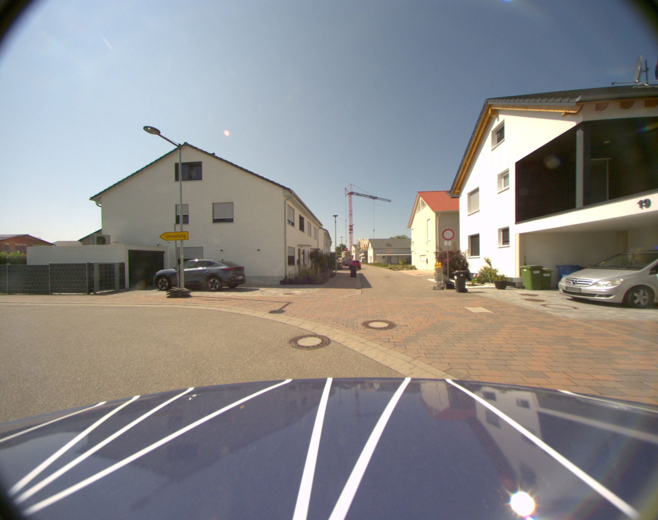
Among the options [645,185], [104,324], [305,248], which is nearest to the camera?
[104,324]

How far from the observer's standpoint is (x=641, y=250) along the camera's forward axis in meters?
9.53

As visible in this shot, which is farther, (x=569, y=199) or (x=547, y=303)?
(x=569, y=199)

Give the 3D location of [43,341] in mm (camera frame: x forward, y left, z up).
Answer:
(5098, 6325, -1735)

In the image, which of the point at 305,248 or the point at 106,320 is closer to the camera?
the point at 106,320

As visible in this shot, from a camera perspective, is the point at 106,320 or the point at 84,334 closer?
the point at 84,334

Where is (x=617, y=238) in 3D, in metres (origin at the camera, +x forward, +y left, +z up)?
(10.24, -12.71, 1.07)

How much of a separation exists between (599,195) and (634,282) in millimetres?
6995

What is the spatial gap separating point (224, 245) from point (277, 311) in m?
9.52

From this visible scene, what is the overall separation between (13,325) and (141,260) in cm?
770

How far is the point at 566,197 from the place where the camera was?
10.6 m

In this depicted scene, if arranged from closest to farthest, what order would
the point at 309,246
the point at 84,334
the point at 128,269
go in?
1. the point at 84,334
2. the point at 128,269
3. the point at 309,246

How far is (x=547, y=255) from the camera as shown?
10.7 metres

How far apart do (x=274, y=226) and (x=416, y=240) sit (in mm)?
20254

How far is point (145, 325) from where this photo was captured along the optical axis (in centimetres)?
615

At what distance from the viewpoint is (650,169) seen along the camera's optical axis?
364 inches

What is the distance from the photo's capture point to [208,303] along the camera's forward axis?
29.2 ft

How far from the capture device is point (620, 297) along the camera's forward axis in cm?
615

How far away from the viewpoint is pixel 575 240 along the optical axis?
34.5 feet

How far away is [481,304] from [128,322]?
11.0 meters

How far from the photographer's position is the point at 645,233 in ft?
30.9

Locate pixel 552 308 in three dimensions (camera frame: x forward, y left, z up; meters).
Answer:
(7.16, -6.89, -1.41)

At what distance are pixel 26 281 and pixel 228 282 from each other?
9.81 m
